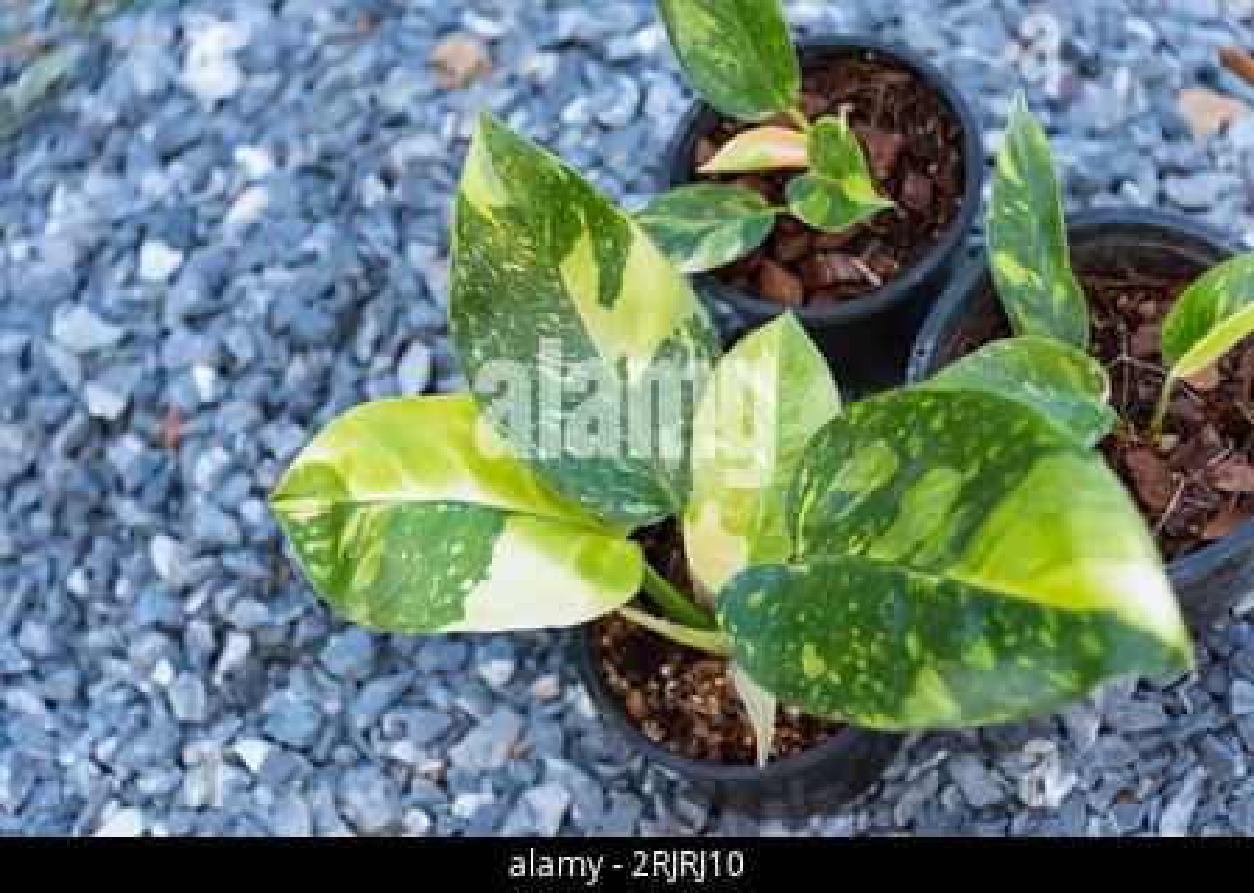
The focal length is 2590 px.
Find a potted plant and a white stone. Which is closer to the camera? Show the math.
Potted plant: at (719, 512), depth ≈ 78.9 cm
White stone: at (213, 59), depth ≈ 107.8 cm
Comparison: 78.9 < 107.8
Closer: potted plant
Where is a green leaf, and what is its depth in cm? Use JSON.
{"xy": [953, 573], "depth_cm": 65.5}
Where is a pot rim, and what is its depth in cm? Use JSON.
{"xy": [914, 272], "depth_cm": 90.2}
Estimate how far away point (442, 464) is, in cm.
79.4
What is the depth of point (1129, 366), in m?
0.856
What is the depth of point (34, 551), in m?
0.987
